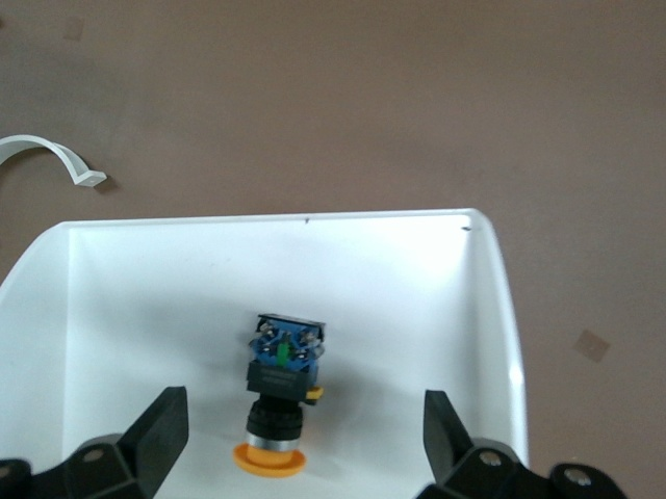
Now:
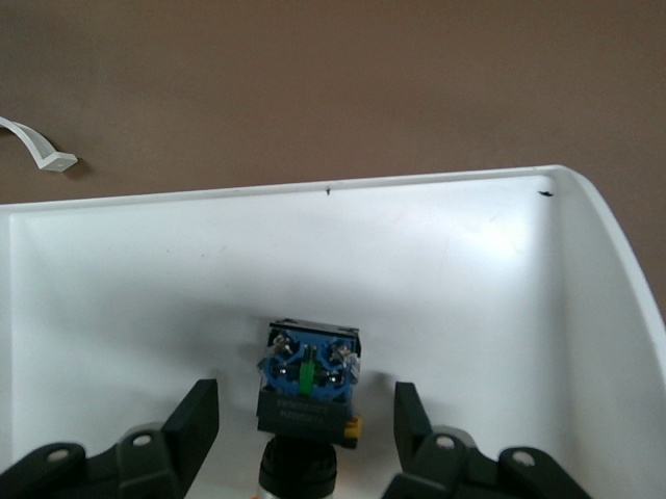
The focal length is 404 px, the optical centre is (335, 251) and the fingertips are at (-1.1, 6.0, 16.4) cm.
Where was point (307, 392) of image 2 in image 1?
[282, 364]
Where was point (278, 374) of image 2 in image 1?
[262, 351]
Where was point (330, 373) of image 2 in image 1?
[300, 352]
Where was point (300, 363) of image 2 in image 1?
[278, 343]
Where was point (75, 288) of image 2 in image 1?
[117, 287]
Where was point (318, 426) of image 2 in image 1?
[289, 388]
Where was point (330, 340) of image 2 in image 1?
[301, 328]
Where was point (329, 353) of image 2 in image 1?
[299, 337]
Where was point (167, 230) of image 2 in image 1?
[187, 245]
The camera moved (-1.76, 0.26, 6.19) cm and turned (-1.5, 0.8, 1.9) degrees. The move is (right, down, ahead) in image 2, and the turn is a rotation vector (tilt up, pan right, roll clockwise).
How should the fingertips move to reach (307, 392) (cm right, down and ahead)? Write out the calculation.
Match in image 1: (282, 364)
Lens distortion: small
Without the rotation = (282, 364) rotated by (1.5, -0.8, -1.9) degrees = (280, 355)
Shift in y = 355 − 392 = -37 px
Pixels from centre = 355 − 251 = 104 px
Depth = (focal length × move down − pixels from centre × move ahead) ÷ shift = (404 × 0.26 − 104 × 6.19) ÷ (-37) = (105.04 − 643.76) ÷ (-37) = -538.72 ÷ (-37) = 14.6 cm
Right of the camera = (x − centre x) × depth ÷ focal length = (307 − 335) × 14.6 ÷ 404 = -1.0 cm
Down from the camera = (y − centre y) × depth ÷ focal length = (392 − 251) × 14.6 ÷ 404 = 5.1 cm
Offset = (right, down, depth) − fingertips = (-1.0, 5.1, 14.6) − (-1.1, 6.0, 16.4) = (0.1, -0.9, -1.8) cm
Between the fingers? maybe
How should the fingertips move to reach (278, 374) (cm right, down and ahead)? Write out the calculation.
Match in image 1: (262, 351)
Lens distortion: small
Without the rotation = (262, 351) rotated by (1.5, -0.8, -1.9) degrees = (260, 343)
Shift in y = 343 − 374 = -31 px
Pixels from centre = 343 − 251 = 92 px
Depth = (focal length × move down − pixels from centre × move ahead) ÷ shift = (404 × 0.26 − 92 × 6.19) ÷ (-31) = (105.04 − 569.48) ÷ (-31) = -464.44 ÷ (-31) = 15.0 cm
Right of the camera = (x − centre x) × depth ÷ focal length = (278 − 335) × 15.0 ÷ 404 = -2.1 cm
Down from the camera = (y − centre y) × depth ÷ focal length = (374 − 251) × 15.0 ÷ 404 = 4.6 cm
Offset = (right, down, depth) − fingertips = (-2.1, 4.6, 15.0) − (-1.1, 6.0, 16.4) = (-1.0, -1.4, -1.4) cm
Between the fingers? maybe
